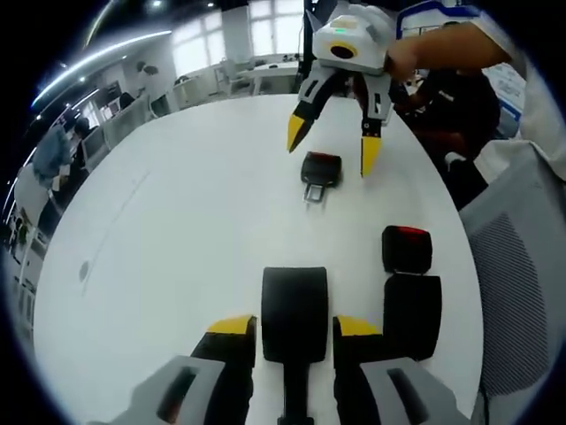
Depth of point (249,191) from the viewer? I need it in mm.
235

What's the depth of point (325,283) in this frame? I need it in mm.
138

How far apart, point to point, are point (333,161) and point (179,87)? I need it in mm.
4277

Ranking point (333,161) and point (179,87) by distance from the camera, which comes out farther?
point (179,87)

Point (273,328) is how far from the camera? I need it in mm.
120

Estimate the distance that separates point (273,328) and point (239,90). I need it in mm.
2618

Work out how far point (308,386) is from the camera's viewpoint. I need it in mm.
110

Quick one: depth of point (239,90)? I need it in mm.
1895

